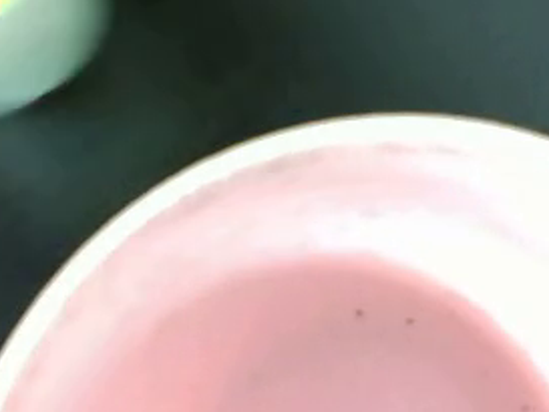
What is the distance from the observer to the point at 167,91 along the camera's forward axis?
363 millimetres

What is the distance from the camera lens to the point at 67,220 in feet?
1.159

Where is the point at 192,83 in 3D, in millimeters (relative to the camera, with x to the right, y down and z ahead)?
(-25, -37, 363)

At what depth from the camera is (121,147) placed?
0.358 metres

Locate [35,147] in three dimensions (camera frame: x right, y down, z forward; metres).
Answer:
(-0.071, -0.017, 0.359)

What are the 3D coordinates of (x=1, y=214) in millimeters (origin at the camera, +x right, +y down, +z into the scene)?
(-79, 2, 353)

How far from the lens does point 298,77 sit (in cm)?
36.2

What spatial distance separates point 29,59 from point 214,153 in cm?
6.4

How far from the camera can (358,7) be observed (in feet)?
1.200

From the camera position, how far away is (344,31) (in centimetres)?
36.4

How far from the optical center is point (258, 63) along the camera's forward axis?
1.193 ft

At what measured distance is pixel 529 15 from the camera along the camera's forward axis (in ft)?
1.194

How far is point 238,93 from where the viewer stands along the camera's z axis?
36.2 centimetres
